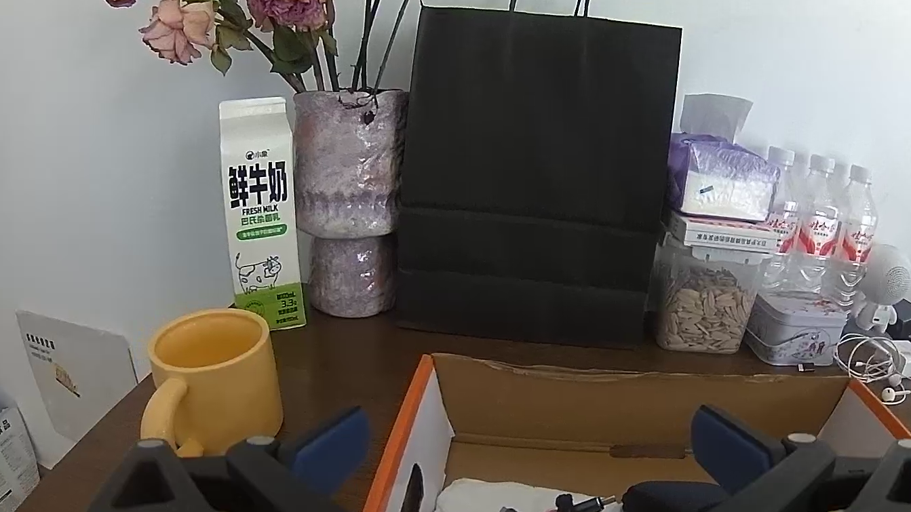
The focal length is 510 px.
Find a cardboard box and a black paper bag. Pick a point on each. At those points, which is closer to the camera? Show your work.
Cardboard box: at (644, 395), depth ~ 34.1 cm
Black paper bag: at (535, 171), depth ~ 47.3 cm
Depths: 34.1 < 47.3
Answer: cardboard box
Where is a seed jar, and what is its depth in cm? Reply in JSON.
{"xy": [705, 300], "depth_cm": 50.0}
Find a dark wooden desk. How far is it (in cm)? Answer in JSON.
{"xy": [345, 361], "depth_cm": 44.6}
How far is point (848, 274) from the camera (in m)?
0.56
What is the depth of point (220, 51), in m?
0.37
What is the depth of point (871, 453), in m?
0.29
